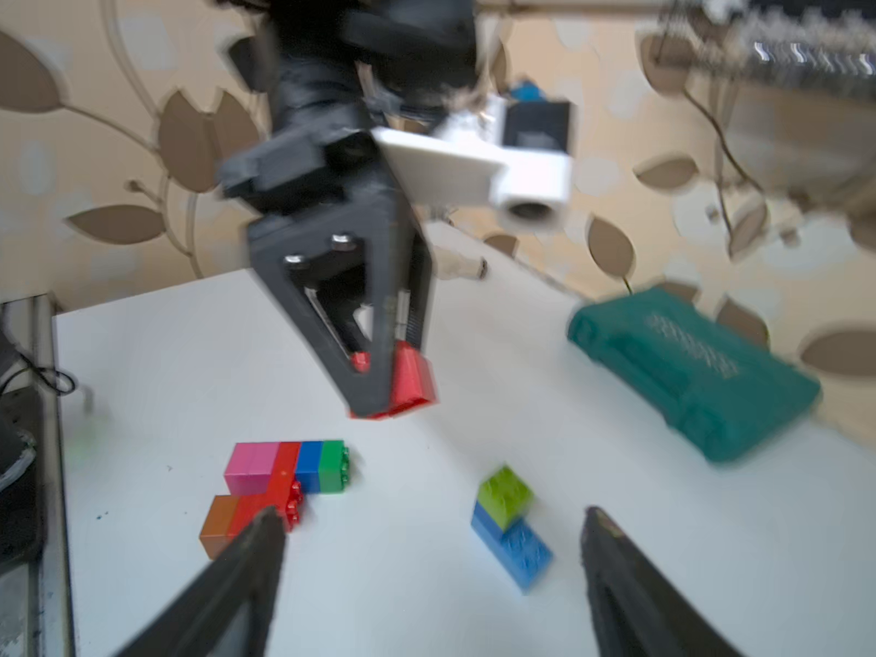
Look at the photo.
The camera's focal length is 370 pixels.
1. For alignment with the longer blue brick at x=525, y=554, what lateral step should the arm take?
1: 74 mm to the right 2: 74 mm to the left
1
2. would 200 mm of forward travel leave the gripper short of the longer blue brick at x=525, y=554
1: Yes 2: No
2
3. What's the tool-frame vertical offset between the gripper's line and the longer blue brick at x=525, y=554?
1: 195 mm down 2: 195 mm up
1
